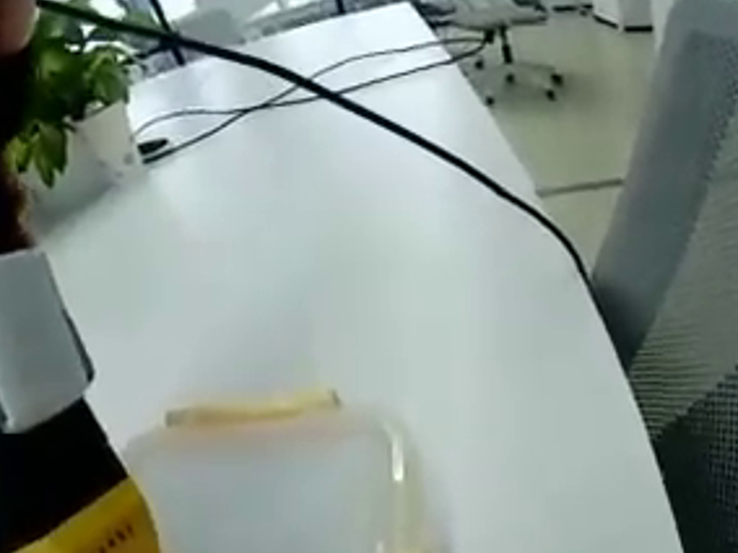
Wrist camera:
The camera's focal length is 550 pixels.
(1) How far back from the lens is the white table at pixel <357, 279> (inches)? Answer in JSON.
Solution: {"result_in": 14.0}
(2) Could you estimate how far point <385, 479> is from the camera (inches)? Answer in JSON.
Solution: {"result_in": 8.7}
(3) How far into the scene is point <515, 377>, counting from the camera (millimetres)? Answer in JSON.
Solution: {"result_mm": 254}
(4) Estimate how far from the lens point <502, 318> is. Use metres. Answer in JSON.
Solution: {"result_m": 0.292}
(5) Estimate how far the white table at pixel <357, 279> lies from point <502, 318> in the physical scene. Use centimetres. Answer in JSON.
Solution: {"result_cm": 10.4}
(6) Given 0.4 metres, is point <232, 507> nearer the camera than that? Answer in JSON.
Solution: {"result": true}
